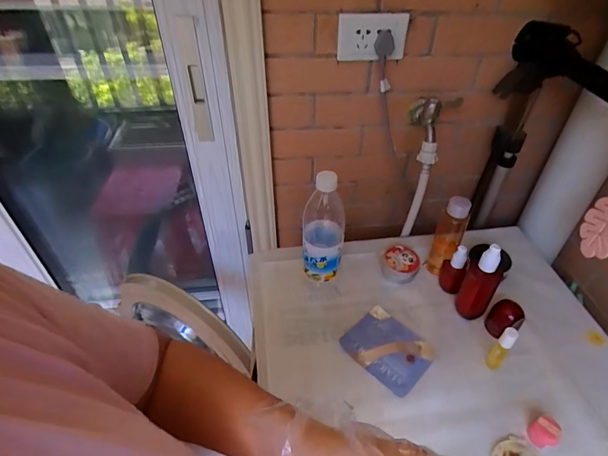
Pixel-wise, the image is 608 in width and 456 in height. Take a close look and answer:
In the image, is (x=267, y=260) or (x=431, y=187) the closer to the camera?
(x=267, y=260)

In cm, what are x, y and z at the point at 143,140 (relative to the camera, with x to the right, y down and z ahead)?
(-103.1, -56.7, 252.1)

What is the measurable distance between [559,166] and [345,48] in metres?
0.54

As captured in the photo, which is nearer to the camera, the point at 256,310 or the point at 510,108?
the point at 256,310

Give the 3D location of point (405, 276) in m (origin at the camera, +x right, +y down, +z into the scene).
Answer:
(0.191, 0.091, 0.709)

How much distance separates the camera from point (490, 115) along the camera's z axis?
808 mm

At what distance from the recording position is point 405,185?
901 mm

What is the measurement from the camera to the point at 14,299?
221 millimetres

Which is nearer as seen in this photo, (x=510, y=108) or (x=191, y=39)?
(x=191, y=39)

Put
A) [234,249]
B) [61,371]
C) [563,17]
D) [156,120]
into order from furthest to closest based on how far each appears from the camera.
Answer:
1. [156,120]
2. [234,249]
3. [563,17]
4. [61,371]

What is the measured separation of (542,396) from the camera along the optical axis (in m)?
0.54

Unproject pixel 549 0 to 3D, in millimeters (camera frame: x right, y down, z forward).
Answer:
(425, -394, 642)

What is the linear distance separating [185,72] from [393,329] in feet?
2.02

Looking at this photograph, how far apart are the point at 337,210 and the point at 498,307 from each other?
0.32 m

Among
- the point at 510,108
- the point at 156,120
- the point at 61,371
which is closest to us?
the point at 61,371

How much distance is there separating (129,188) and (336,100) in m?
1.06

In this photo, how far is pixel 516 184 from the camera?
0.91 m

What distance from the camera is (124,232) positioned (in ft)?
5.03

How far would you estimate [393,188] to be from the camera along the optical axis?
2.969 feet

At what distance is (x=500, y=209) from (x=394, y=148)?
1.173 feet

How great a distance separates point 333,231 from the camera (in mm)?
646

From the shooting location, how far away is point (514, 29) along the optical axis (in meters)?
0.69

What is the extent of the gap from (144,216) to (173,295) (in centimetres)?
66.3
